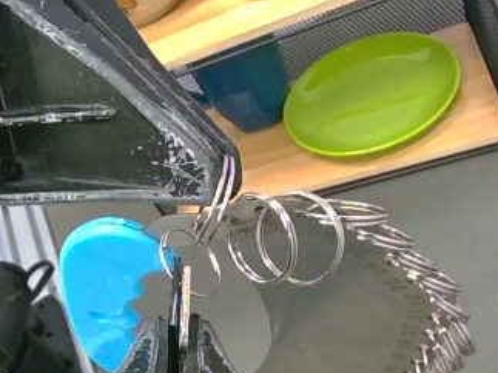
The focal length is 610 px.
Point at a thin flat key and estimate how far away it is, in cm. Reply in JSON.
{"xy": [179, 315], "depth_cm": 14.2}
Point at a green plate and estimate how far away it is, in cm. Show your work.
Pixel: (383, 91)
Endpoints: (287, 130), (458, 60)
Size in the image = √((458 − 287)² + (130 − 60)²) = 185 px
Physical size ≈ 15.1 cm
Distance from the camera = focal length × physical size ÷ size in the image = 610 × 15.1 ÷ 185 = 49.8 cm
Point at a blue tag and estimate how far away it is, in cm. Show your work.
Pixel: (108, 292)
Endpoints: (59, 271), (135, 301)
Size in the image = √((135 − 59)² + (301 − 271)²) = 82 px
Physical size ≈ 2.5 cm
Distance from the camera = focal length × physical size ÷ size in the image = 610 × 2.5 ÷ 82 = 18.6 cm
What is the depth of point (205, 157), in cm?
14.7
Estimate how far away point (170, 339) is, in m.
0.130
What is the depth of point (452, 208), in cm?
45.4
